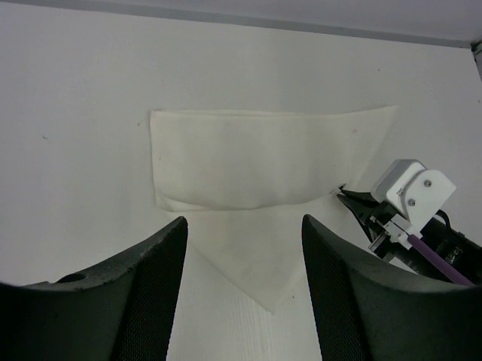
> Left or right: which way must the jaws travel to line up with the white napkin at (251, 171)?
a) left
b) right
b
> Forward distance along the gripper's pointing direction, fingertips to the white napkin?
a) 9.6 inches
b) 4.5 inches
a
